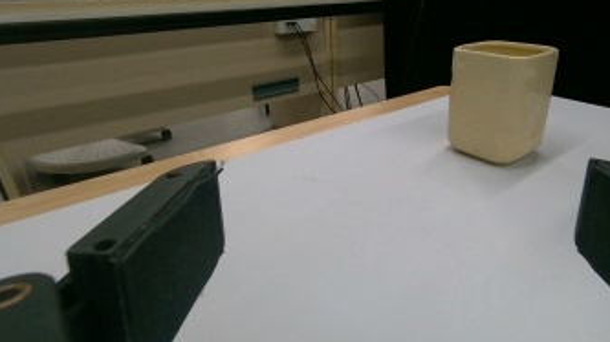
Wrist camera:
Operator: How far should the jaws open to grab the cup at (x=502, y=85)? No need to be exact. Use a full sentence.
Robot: From the image, the width of the cup at (x=502, y=85) is estimated at 10 centimeters.
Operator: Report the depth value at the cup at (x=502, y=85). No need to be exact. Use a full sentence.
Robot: In this image, the depth of the cup at (x=502, y=85) is roughly 36 centimeters.
